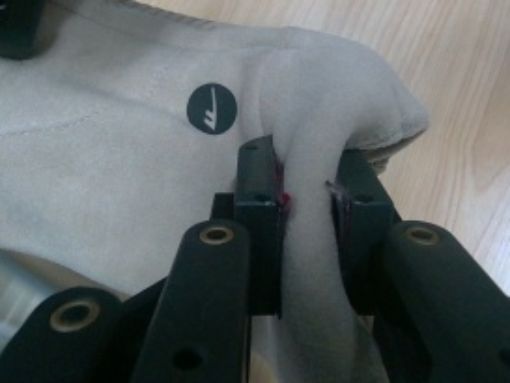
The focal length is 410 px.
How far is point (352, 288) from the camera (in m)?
0.077
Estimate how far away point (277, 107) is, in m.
0.104
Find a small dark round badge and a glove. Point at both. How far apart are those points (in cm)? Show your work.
Small dark round badge: pixel (212, 107), depth: about 11.6 cm
Glove: pixel (55, 156), depth: about 10.5 cm
Offset across the image: about 4.2 cm
Depth offset = 11.6 - 10.5 = 1.1 cm
Straight-line distance = sqrt(offset across the image^2 + depth offset^2) = sqrt(4.2^2 + 1.1^2) = 4.3 cm
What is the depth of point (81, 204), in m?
0.103
